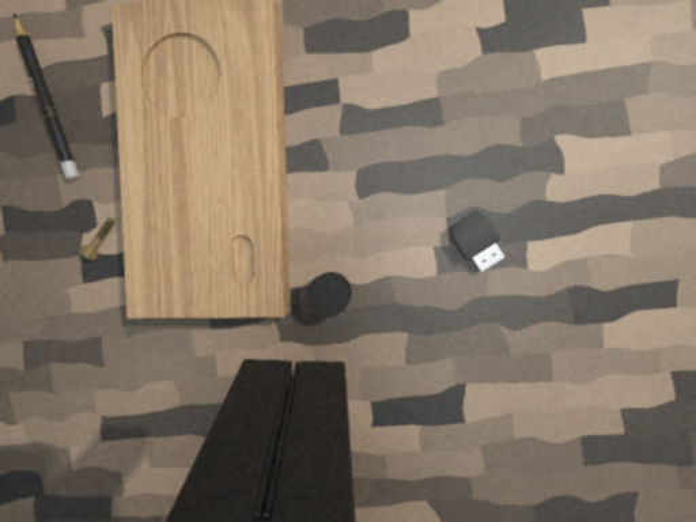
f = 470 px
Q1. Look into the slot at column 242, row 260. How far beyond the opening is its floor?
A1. 0.4 centimetres

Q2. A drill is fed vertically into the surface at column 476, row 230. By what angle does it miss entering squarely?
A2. 2°

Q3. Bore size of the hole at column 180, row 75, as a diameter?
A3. 4.4 centimetres

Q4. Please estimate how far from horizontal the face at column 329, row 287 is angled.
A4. 0°

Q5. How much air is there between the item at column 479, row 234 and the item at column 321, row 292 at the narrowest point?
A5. 6.1 centimetres

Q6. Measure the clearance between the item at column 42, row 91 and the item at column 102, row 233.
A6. 3.0 centimetres

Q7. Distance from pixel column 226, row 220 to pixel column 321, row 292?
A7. 6.4 centimetres

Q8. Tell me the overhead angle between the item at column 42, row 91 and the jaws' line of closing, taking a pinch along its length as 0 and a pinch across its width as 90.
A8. 69°

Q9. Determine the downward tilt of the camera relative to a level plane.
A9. 83°

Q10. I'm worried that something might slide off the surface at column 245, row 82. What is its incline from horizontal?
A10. 0°

